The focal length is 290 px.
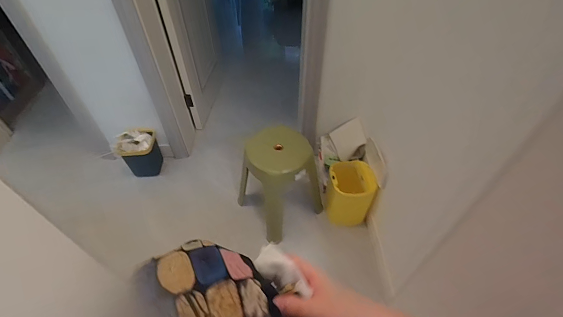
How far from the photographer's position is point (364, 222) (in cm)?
165.0

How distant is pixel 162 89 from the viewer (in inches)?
65.34

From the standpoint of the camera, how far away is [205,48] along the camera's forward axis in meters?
2.234

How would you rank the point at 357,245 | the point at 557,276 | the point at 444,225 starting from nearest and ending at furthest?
the point at 557,276 → the point at 444,225 → the point at 357,245

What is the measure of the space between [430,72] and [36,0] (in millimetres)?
1705

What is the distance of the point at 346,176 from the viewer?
153.1cm

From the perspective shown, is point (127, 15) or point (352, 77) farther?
point (352, 77)

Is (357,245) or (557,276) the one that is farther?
(357,245)

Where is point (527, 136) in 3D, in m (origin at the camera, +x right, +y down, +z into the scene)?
(0.298, -0.027, 0.355)

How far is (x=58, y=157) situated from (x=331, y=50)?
5.526ft

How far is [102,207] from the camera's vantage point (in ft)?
5.844

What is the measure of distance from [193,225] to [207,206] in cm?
15.1

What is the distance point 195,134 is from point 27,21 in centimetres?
112.1

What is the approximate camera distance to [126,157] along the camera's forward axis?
1.847m

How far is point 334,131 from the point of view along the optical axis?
6.340ft

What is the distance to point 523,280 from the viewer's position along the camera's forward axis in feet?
1.806

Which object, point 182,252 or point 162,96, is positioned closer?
point 182,252

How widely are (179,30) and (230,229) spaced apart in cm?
130.9

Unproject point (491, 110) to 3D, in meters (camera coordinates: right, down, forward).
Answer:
(0.300, -0.068, 0.418)

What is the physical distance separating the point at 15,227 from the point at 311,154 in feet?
3.653

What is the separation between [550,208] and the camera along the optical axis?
411 millimetres

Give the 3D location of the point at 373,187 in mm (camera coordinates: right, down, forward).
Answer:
(481, 153, 1522)

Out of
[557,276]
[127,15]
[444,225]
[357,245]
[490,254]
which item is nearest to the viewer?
[557,276]
